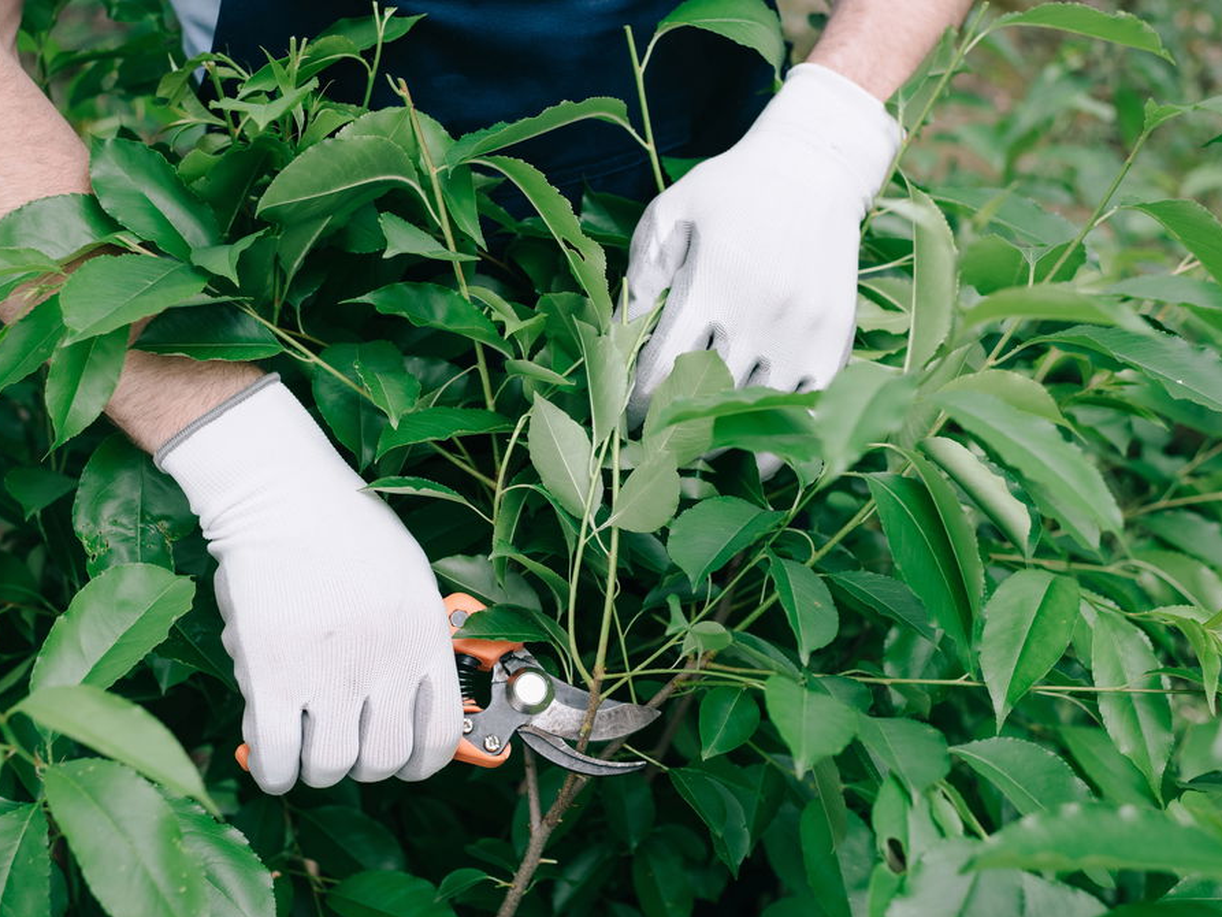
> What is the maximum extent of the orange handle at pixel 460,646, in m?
0.145 m
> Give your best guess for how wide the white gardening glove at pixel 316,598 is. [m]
0.107 m
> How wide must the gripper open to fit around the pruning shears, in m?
0.051 m
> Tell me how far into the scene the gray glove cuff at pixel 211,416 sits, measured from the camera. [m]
0.630 m
